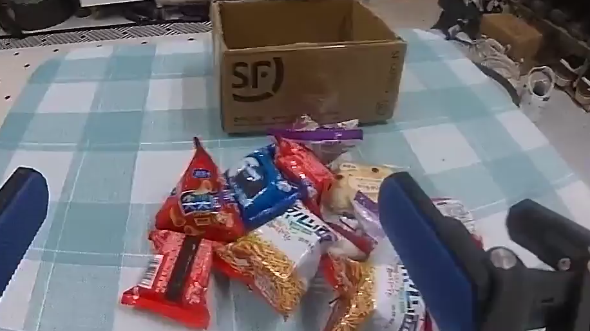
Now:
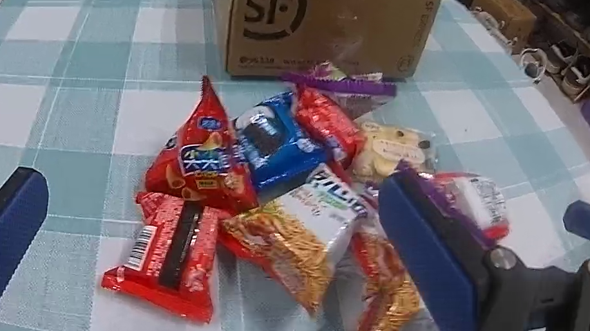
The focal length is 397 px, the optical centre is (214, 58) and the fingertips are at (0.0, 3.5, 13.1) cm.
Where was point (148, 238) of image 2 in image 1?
[156, 264]
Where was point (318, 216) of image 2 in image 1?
[288, 240]
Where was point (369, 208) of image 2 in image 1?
[334, 231]
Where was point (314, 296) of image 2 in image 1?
[286, 303]
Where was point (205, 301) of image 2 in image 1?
[203, 311]
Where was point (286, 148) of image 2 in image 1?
[269, 189]
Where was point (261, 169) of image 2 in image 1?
[249, 207]
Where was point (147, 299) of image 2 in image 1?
[157, 311]
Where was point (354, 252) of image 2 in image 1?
[324, 269]
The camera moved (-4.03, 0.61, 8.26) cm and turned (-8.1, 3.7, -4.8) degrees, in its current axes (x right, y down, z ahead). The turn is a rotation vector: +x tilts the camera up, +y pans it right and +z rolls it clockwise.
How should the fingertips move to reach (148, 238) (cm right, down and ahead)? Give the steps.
In image 1: (156, 264)
Lens distortion: too large to triangulate
Estimated depth ≈ 25.4 cm
Right of the camera ≈ -4.6 cm
Down from the camera ≈ 12.6 cm
From the fingertips = (right, down, depth) − fingertips = (-4.6, 12.6, 25.4) − (0.0, 3.5, 13.1) = (-4.6, 9.1, 12.3) cm
Is that point where the fingertips would close? no
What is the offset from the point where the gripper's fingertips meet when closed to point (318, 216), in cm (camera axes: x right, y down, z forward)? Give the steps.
In image 1: (288, 240)
Lens distortion: significant, but it mostly cancels in the depth
Corrected for the turn = (288, 240) rotated by (8.1, -3.7, 4.8) degrees = (246, 179)
Parallax in x = 246 − 318 = -72 px
Pixels from centre = 246 − 214 = 32 px
Depth = (focal length × move right − pixels from centre × move ahead) / parallax = (397 × (-4.03) − 32 × 8.26) / (-72) = (-1599.91 − 264.32) / (-72) = -1864.23 / (-72) = 25.9 cm
Right of the camera ≈ 7.3 cm
Down from the camera ≈ 11.2 cm
From the fingertips = (right, down, depth) − fingertips = (7.3, 11.2, 25.9) − (0.0, 3.5, 13.1) = (7.3, 7.7, 12.8) cm
Is that point where the fingertips would close? no
